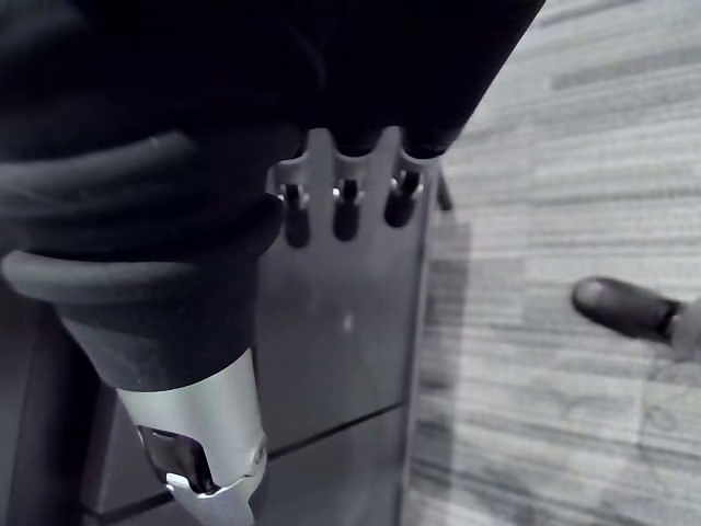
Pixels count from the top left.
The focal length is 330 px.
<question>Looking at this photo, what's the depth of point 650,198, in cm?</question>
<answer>48.9</answer>
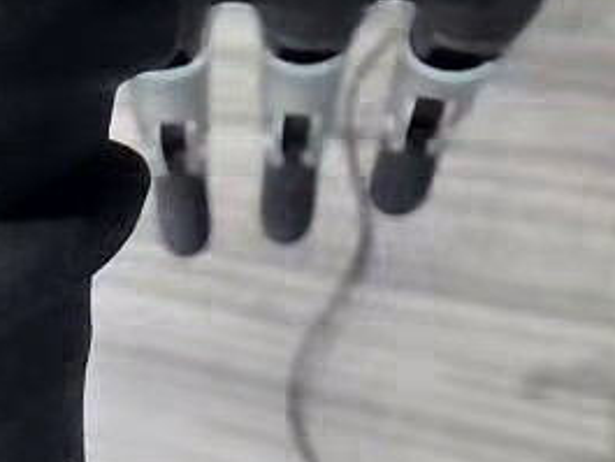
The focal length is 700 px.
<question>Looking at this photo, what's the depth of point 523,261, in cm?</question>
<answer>56.1</answer>
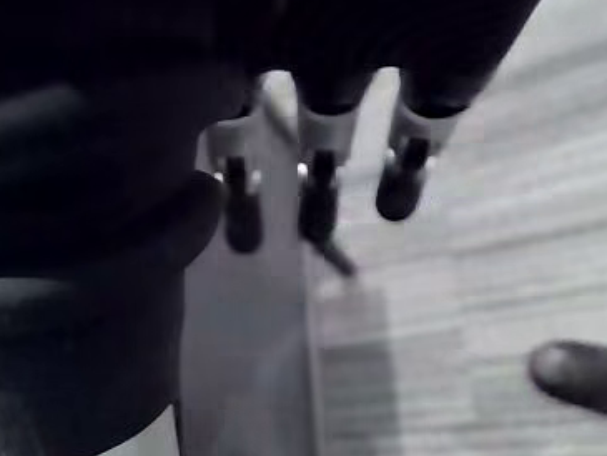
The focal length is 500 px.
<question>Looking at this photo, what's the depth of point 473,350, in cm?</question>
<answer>57.8</answer>
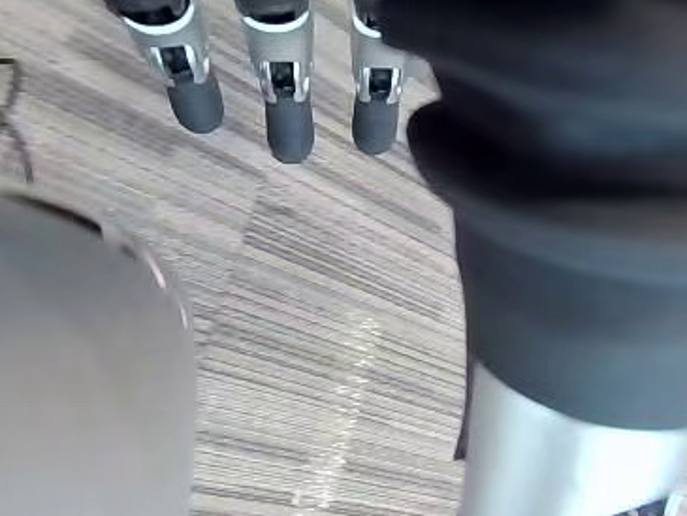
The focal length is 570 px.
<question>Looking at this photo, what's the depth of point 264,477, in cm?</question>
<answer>62.4</answer>
